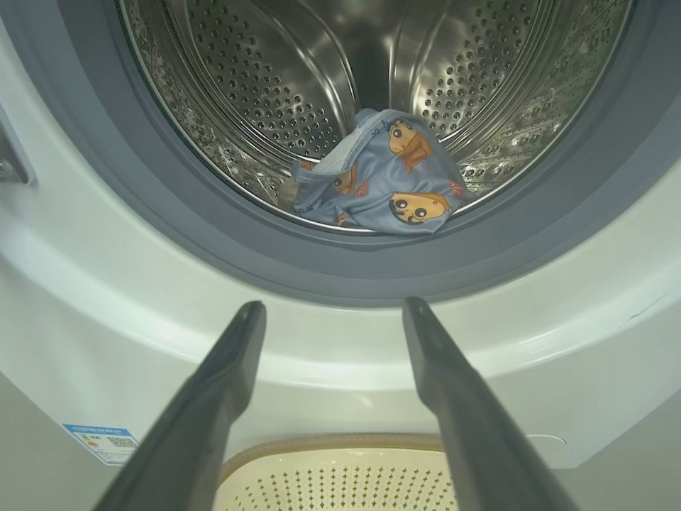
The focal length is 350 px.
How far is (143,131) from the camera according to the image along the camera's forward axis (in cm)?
18.2

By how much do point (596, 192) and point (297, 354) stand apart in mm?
219

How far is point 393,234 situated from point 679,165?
0.557 ft

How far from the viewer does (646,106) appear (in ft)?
0.524

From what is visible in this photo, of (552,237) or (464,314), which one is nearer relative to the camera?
(552,237)

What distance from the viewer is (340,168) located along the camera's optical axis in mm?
283

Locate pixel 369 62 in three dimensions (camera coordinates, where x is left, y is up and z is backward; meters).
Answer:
(-0.038, 0.256, -0.446)

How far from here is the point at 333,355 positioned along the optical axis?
0.265 m

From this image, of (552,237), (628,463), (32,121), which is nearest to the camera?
(32,121)

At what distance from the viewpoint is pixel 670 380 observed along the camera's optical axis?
25.9 centimetres

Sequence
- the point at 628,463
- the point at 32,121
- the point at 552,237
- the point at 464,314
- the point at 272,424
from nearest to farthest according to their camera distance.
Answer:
the point at 32,121 < the point at 552,237 < the point at 464,314 < the point at 272,424 < the point at 628,463

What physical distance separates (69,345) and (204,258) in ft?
0.413

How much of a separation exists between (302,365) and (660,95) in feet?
0.885

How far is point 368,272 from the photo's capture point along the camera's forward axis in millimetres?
229

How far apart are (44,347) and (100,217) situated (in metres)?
0.127

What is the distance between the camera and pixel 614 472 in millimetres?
410

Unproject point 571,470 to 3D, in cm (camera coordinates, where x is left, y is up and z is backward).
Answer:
(-28.3, -26.3, -40.9)

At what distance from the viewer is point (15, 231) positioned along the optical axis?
187mm

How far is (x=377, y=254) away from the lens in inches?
9.64

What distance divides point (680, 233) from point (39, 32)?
0.335 m

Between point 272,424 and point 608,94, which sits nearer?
point 608,94

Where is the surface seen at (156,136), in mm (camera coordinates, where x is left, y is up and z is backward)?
(105, 68, -192)

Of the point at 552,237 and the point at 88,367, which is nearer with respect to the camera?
the point at 552,237
